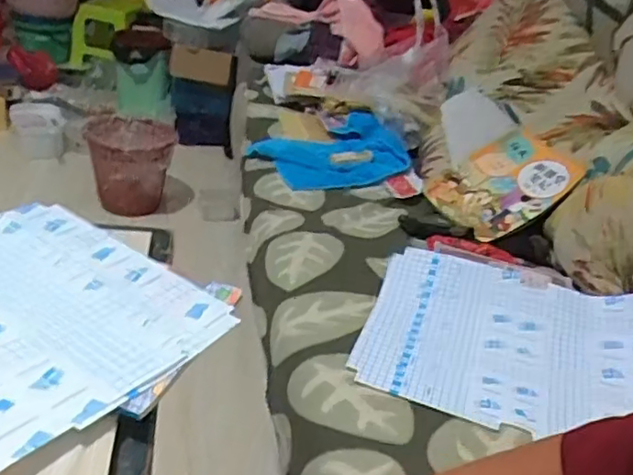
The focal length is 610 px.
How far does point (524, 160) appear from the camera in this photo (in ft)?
3.975

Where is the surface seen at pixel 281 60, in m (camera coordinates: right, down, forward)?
(-0.106, -0.530, 1.844)

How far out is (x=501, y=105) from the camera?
1407 mm

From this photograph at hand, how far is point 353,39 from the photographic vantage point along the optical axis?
180.0cm

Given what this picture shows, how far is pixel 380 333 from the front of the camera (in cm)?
82.9

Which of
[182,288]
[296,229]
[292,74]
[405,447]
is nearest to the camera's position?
[182,288]

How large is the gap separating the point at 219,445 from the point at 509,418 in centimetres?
69.5

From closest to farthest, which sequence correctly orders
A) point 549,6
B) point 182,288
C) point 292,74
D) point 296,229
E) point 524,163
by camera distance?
point 182,288, point 296,229, point 524,163, point 549,6, point 292,74

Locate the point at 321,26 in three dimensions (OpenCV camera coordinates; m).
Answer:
(0.015, -0.642, 1.864)

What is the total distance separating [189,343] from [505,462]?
27.1 cm

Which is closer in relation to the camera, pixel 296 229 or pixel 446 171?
pixel 296 229

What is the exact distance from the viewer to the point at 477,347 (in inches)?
33.17

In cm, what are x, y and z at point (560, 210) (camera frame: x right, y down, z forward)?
(43.7, -4.8, 109.8)

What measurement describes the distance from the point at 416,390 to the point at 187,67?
6.433 ft

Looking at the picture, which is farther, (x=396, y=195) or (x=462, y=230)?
(x=396, y=195)

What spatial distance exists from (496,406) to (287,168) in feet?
2.294

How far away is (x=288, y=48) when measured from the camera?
5.884 feet

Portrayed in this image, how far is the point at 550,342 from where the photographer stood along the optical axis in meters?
0.858

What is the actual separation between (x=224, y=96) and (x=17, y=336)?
1779 mm

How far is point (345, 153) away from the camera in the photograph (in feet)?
4.375

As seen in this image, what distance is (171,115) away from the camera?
2.679 m

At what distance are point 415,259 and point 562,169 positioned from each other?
422 millimetres

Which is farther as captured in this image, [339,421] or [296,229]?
[296,229]
